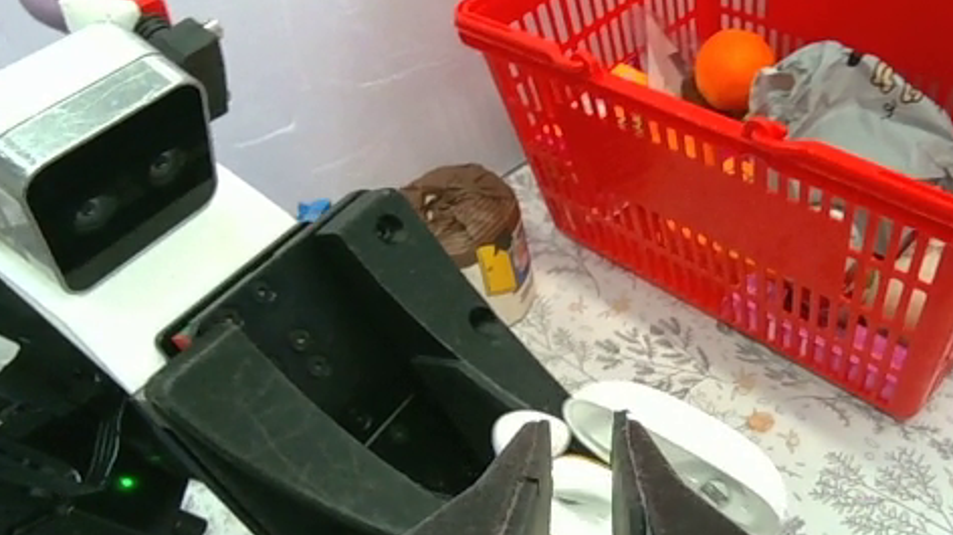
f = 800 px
[request] Check whether the end effector's approach axis comes within 0.05 meters of the lid at 711,457.
[reply] Yes
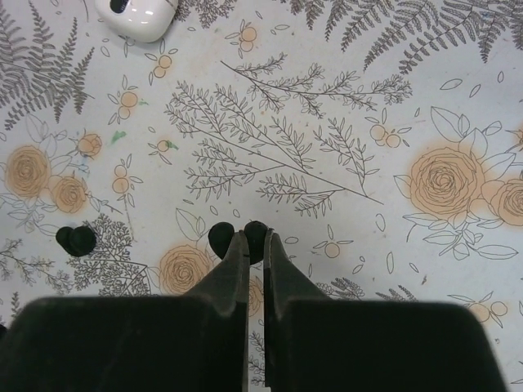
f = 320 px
[request] Check whether the end effector's approach axis comes within 0.04 meters of the charging case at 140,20.
[reply] No
